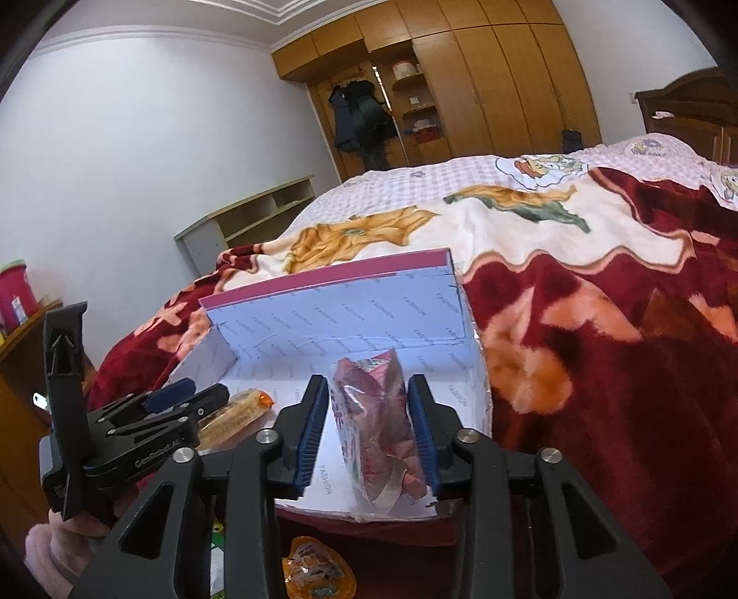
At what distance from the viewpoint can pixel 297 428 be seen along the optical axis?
8.1 cm

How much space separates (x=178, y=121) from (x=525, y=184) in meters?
2.078

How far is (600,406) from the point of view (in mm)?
110

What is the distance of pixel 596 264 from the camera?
0.257m

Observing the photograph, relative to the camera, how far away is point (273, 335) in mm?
287

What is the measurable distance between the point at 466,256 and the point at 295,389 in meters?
0.269

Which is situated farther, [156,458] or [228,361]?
[228,361]

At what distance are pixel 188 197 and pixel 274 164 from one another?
1.019 meters

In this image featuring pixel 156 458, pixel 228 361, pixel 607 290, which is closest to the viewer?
pixel 156 458

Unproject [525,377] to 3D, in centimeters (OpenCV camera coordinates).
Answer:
(10.5, 4.6, 16.9)

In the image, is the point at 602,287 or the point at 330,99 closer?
the point at 602,287

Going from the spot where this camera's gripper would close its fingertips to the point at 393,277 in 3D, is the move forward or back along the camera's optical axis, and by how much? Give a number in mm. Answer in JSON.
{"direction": "forward", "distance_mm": 80}

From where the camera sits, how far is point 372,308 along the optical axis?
0.233m

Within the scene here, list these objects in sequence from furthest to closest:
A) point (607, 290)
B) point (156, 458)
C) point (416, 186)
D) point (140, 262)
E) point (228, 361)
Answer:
1. point (140, 262)
2. point (416, 186)
3. point (228, 361)
4. point (607, 290)
5. point (156, 458)

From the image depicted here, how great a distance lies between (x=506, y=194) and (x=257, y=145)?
89.23 inches

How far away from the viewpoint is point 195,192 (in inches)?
58.77

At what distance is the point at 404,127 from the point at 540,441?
333.0cm

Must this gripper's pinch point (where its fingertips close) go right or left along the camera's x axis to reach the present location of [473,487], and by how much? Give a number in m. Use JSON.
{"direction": "right", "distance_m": 0.024}

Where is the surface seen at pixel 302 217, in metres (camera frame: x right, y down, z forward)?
(-0.269, -0.374, 1.082)

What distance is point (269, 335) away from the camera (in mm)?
289

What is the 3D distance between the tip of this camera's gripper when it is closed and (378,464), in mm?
38

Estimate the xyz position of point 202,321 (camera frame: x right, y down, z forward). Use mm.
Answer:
(-292, 20, 435)

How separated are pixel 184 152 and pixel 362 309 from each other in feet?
6.479

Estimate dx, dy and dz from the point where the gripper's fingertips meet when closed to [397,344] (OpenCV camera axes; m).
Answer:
(0.024, -0.005, 0.124)

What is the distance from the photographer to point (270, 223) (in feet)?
5.752

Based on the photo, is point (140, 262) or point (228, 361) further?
point (140, 262)

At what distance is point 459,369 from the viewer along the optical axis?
0.678 feet
